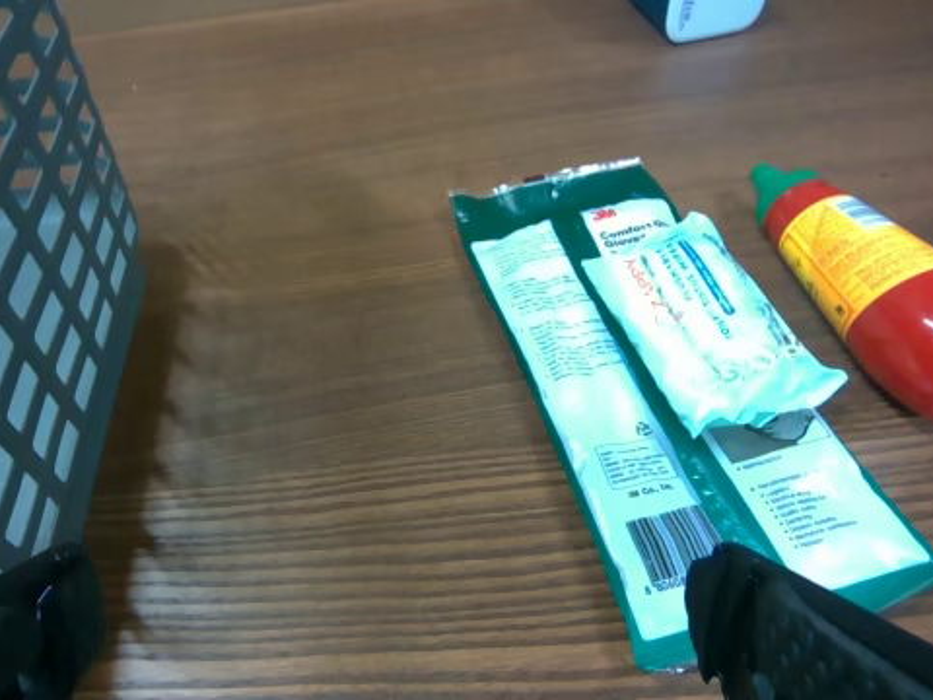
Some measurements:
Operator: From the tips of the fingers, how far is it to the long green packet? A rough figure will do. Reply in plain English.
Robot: The long green packet is 10 in away.
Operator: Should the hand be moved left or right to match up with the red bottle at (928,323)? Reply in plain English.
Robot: Pretty sure it's right.
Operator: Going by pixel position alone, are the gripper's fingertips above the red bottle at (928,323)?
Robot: No.
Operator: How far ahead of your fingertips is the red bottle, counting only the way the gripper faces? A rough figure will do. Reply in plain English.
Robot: 7 in ahead.
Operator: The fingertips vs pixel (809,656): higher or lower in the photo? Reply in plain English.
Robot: The fingertips are higher in the photo.
